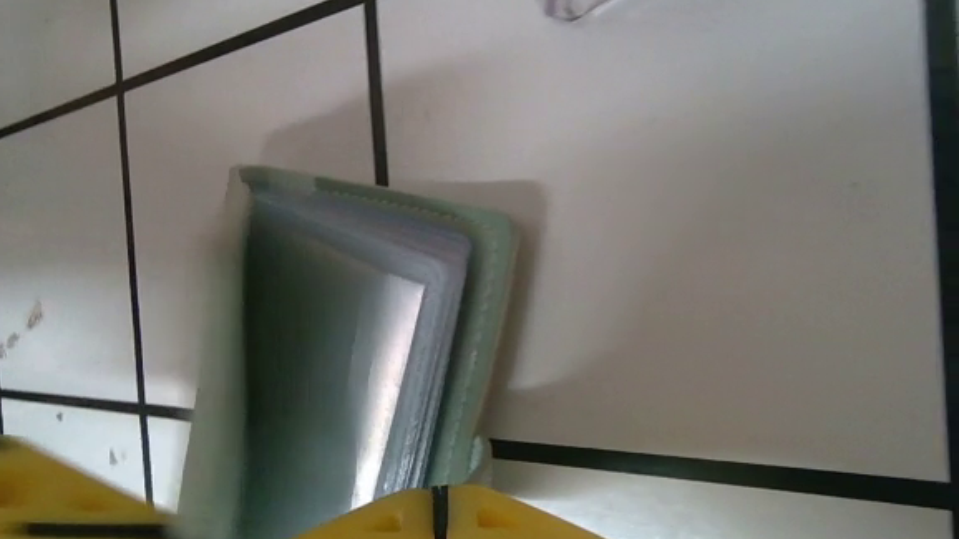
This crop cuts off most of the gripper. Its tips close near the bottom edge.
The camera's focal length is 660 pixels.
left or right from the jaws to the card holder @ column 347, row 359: left
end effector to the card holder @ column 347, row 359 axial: 0.048 metres
